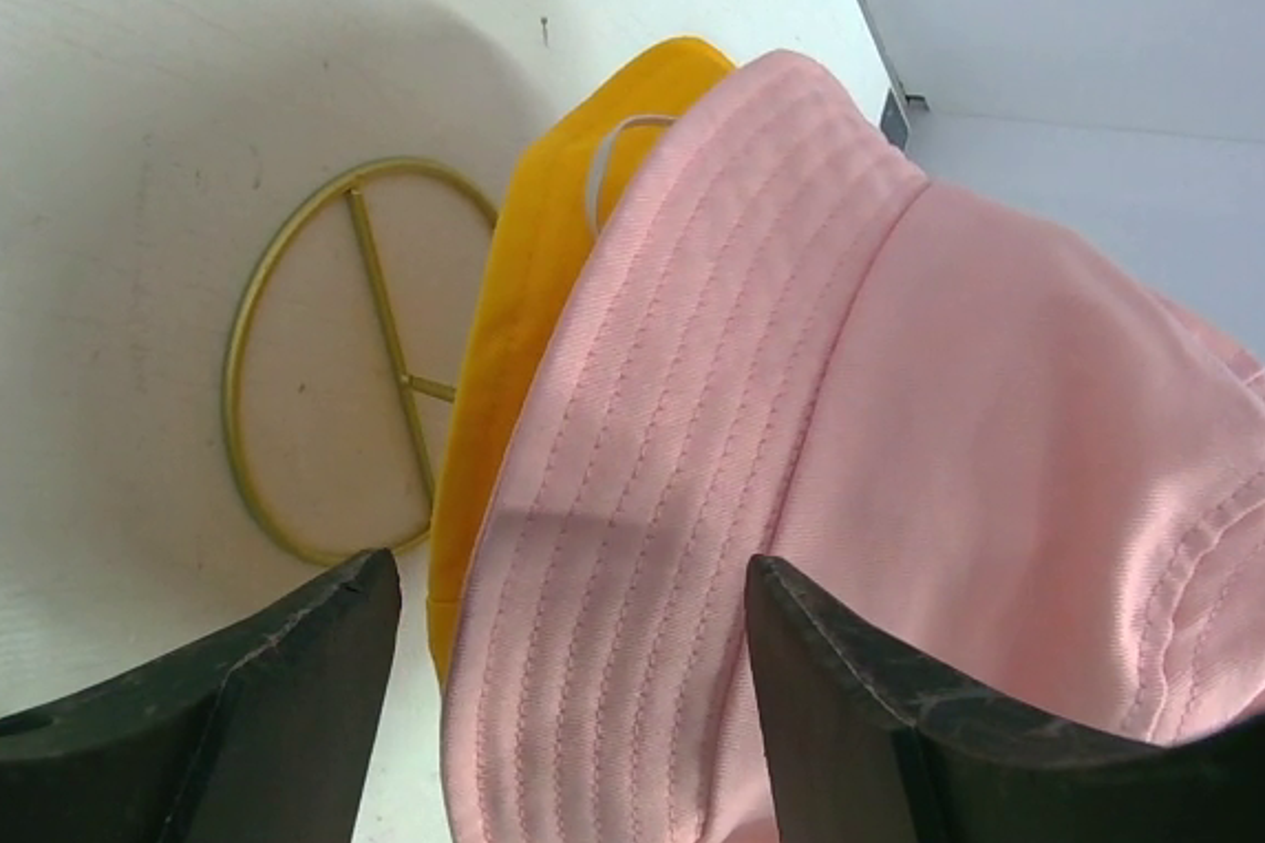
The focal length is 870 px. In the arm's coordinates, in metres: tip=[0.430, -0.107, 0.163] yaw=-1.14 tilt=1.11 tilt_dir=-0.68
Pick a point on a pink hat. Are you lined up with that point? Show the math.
Pink hat: at (853, 369)
Spot straight below the gripper: (510, 554)
Gap right in the picture ≈ 0.054 m
Gap up in the picture ≈ 0.026 m
Picture right, in the arm's axes = (cos(yaw), sin(yaw)) = (cos(-1.14), sin(-1.14)) = (0.418, -0.909)
Picture up, in the arm's axes = (-sin(yaw), cos(yaw)) = (0.909, 0.418)
Move = gap right × picture right + gap up × picture up = 0.054 × (0.418, -0.909) + 0.026 × (0.909, 0.418) = (0.046, -0.038) m
Target = tip + move = (0.430, -0.107) + (0.046, -0.038) = (0.476, -0.145) m
Length of the move = √(0.046² + (-0.038)²) = 0.060 m
Lined up (within 0.02 m)? 0.060 ≥ 0.02, so no
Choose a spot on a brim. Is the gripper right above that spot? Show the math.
Brim: at (603, 788)
Spot straight below the gripper: (510, 554)
Gap right in the picture ≈ 0.002 m
Gap up in the picture ≈ -0.050 m
Picture right, in the arm's axes = (cos(yaw), sin(yaw)) = (cos(-1.14), sin(-1.14)) = (0.418, -0.909)
Picture up, in the arm's axes = (-sin(yaw), cos(yaw)) = (0.909, 0.418)
Move = gap right × picture right + gap up × picture up = 0.002 × (0.418, -0.909) + (-0.050) × (0.909, 0.418) = (-0.045, -0.023) m
Target = tip + move = (0.430, -0.107) + (-0.045, -0.023) = (0.385, -0.130) m
Length of the move = √((-0.045)² + (-0.023)²) = 0.051 m
Lined up (within 0.02 m)? 0.051 ≥ 0.02, so no
